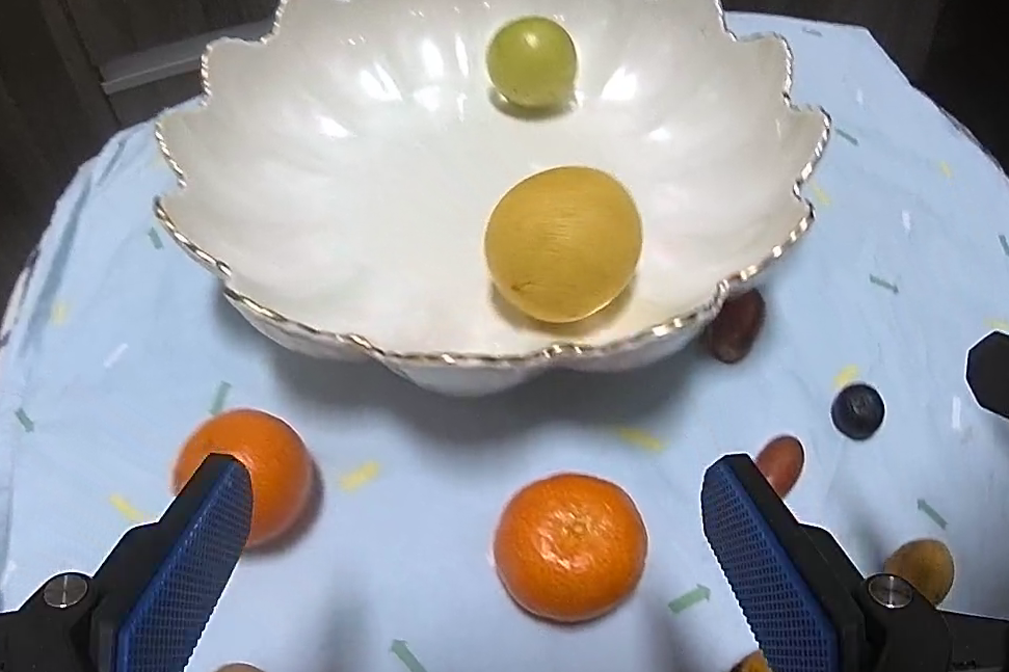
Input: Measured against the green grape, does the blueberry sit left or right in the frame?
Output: right
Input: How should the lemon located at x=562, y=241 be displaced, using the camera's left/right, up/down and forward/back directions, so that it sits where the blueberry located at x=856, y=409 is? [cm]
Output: right: 11.4 cm, then down: 6.1 cm, then back: 0.2 cm
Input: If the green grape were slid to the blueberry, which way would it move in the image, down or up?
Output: down
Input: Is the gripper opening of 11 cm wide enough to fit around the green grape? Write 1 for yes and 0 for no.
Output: 1
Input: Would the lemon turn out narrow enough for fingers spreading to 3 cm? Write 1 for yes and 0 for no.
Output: 0
